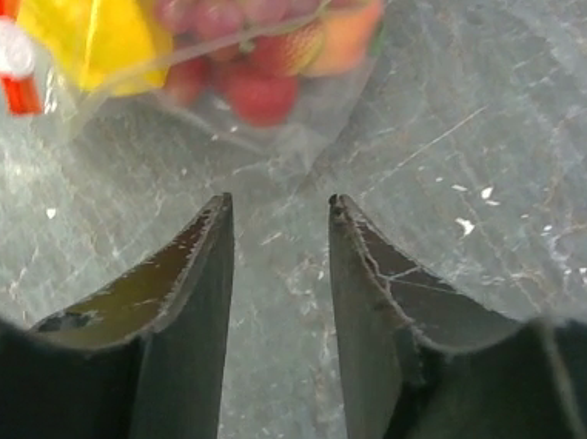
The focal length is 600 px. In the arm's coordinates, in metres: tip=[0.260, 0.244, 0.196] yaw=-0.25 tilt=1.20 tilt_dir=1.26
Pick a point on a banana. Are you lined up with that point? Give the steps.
Banana: at (93, 10)
Going straight down, the gripper lands at: (227, 267)
Offset right in the image ≈ -0.062 m
Offset up in the image ≈ 0.086 m
Image right, in the arm's axes = (cos(yaw), sin(yaw)) = (cos(-0.25), sin(-0.25)) = (0.969, -0.247)
Image up, in the arm's axes = (-sin(yaw), cos(yaw)) = (0.247, 0.969)
Move = offset right × image right + offset up × image up = -0.062 × (0.969, -0.247) + 0.086 × (0.247, 0.969) = (-0.039, 0.099) m
Goal = tip + move = (0.260, 0.244) + (-0.039, 0.099) = (0.221, 0.343) m
Distance to move = √((-0.039)² + 0.099²) = 0.106 m
Lined up (within 0.02 m)? 0.106 ≥ 0.02, so no
